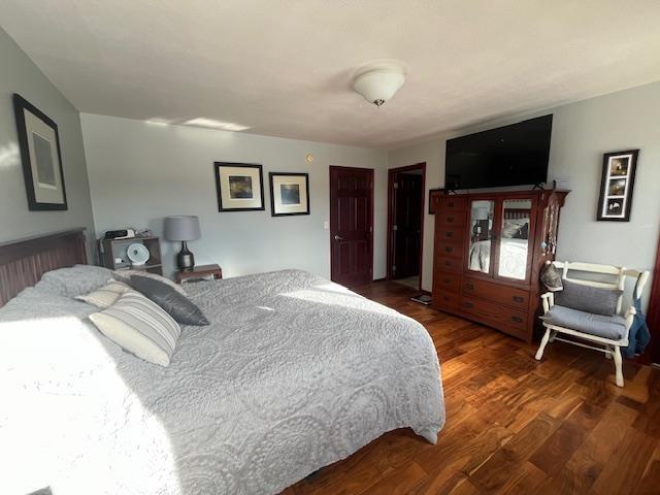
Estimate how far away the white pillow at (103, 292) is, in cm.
144.4
